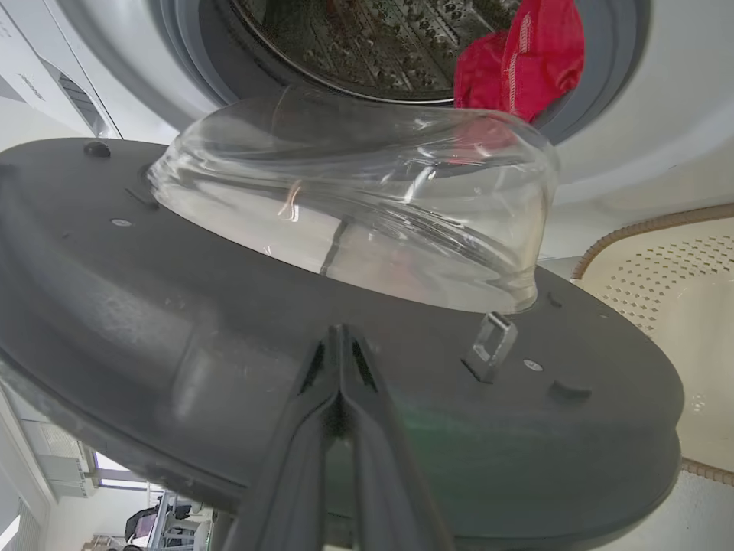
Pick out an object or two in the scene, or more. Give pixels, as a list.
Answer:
- metal latch hook (492, 344)

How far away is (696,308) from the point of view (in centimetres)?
42.6

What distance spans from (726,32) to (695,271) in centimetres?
28.4

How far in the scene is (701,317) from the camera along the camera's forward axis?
42.6 centimetres

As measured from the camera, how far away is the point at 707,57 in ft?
0.76

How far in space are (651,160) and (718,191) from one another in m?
0.07

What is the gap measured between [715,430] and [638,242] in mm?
210

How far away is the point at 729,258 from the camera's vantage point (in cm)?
40.2

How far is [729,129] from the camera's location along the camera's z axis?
0.29 m

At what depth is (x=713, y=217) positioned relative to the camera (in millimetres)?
401

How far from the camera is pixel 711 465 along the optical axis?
0.35m

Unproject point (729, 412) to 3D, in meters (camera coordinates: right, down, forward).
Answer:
(0.384, 0.145, 0.411)

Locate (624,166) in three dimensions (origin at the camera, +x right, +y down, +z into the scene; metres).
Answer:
(0.228, -0.097, 0.363)

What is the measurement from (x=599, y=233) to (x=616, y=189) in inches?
4.44

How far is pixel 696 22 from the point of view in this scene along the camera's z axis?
0.21 m
